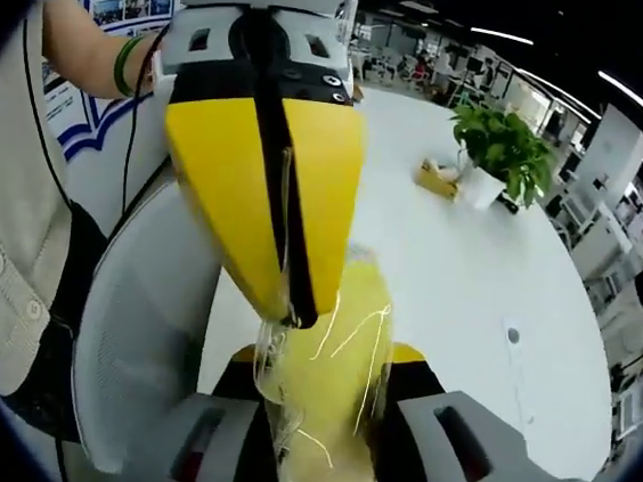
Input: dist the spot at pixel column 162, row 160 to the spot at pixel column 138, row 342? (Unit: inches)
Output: around 88.5 in
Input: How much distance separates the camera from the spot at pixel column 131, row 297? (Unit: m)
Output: around 0.243 m
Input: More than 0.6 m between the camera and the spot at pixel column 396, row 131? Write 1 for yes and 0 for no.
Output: 1
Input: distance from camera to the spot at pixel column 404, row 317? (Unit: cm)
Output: around 39.2 cm
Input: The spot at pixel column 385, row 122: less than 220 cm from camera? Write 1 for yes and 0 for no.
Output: 1
